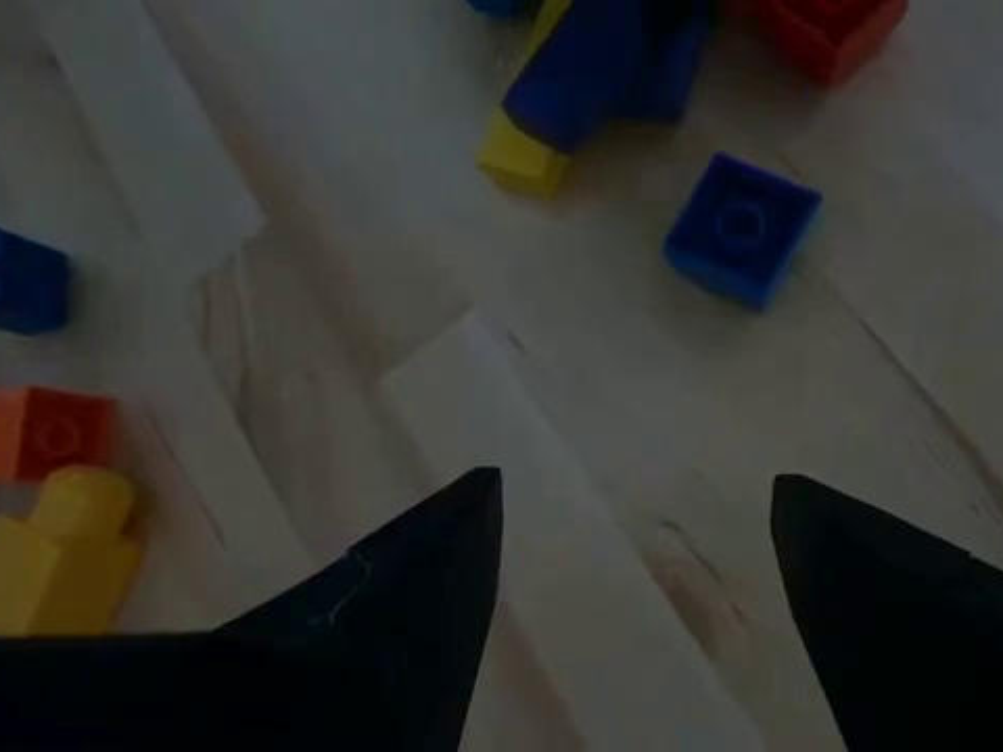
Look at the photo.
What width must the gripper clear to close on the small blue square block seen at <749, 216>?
32 millimetres
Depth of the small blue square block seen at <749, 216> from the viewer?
187 millimetres
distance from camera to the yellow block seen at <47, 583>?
210 millimetres
